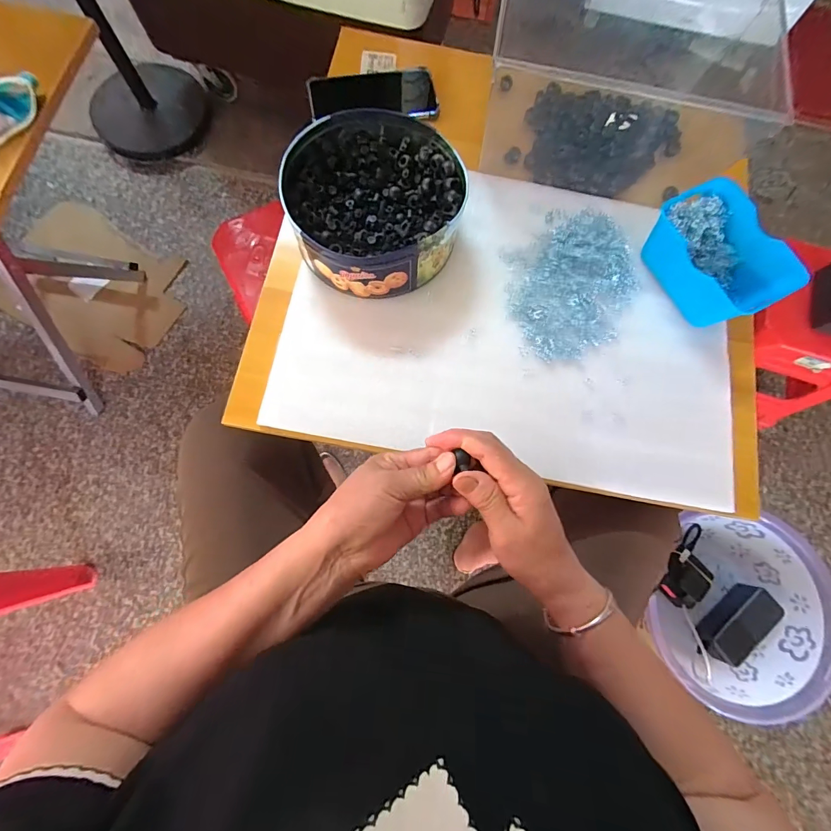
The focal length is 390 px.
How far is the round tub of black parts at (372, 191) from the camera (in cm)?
44.8
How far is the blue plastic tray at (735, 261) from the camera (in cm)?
45.2
